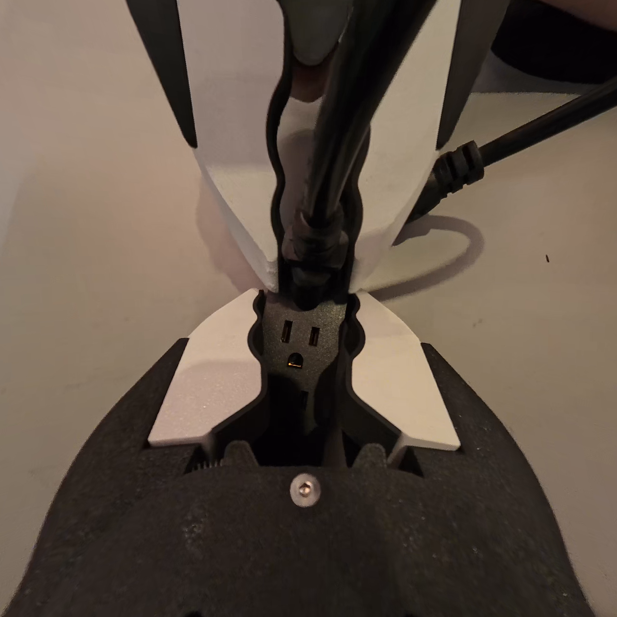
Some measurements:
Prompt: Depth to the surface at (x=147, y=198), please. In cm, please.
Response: 15.5 cm

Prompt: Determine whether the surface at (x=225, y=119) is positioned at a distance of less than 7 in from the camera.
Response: yes

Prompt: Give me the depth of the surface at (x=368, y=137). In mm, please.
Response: 77 mm

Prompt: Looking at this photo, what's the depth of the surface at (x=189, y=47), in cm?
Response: 6.7 cm

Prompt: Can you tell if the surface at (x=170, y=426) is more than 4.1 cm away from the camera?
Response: yes

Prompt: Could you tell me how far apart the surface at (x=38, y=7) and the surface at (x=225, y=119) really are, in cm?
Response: 24.2 cm

